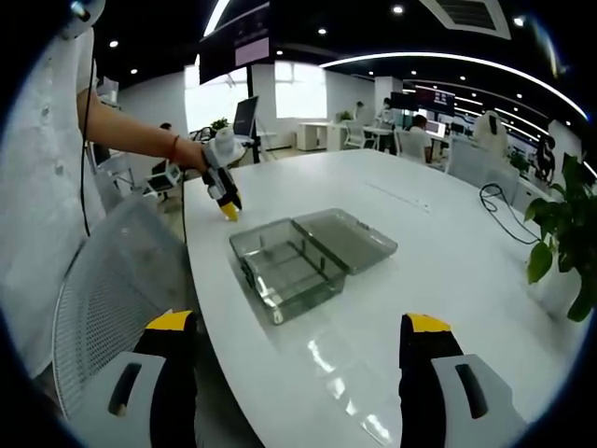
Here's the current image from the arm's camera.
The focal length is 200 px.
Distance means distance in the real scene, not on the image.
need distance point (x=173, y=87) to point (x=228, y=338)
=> Just about 5.25 meters.
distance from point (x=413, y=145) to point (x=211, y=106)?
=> Straight line: 4.30 meters.
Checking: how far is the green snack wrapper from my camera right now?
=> I can't answer that: there isn't a green snack wrapper in the photo.
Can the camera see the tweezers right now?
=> no
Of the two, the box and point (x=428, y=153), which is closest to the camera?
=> Should be the box.
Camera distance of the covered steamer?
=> I can't spot any covered steamer.
